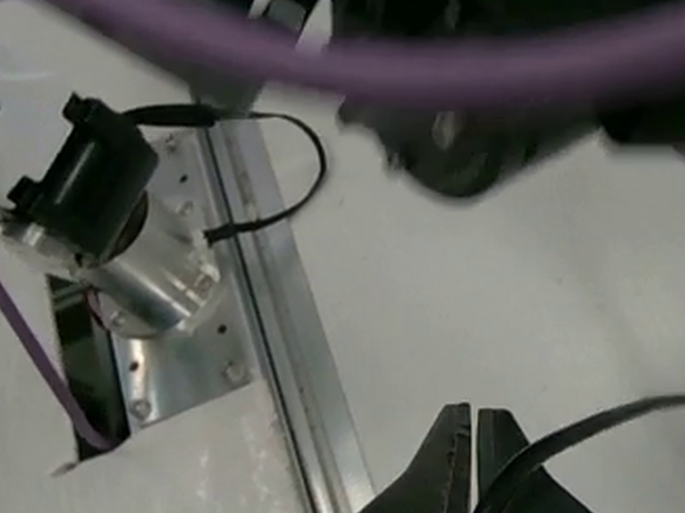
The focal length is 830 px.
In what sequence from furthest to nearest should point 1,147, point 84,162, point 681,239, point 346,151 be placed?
point 346,151
point 681,239
point 84,162
point 1,147

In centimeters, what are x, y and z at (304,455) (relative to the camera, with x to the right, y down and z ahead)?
(-2.1, 11.5, 48.5)

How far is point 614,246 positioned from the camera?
0.480 meters

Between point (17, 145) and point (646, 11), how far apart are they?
1.122 ft

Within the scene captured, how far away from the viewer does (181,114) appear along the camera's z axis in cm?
56.7

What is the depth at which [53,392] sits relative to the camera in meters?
0.549

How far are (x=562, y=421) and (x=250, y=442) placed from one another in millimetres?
183

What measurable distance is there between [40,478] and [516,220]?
329 mm

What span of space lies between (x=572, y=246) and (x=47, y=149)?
0.289 metres

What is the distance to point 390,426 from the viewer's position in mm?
478

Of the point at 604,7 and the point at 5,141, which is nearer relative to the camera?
the point at 604,7

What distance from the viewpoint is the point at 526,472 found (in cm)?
10.5

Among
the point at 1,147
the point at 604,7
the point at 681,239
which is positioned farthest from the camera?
the point at 681,239

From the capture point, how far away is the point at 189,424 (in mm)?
514

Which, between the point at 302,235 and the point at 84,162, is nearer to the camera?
the point at 84,162

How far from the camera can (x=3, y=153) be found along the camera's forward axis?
39.3cm

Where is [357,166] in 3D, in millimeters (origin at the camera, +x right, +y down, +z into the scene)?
(11, -60, 561)

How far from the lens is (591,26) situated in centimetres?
11.7

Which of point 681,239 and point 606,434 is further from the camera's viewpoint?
point 681,239

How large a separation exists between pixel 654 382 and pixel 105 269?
31.7 cm

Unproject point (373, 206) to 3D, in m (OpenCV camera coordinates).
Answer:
(0.022, -0.033, 0.544)

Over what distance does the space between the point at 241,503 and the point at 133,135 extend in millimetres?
212

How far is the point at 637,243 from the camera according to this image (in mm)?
477
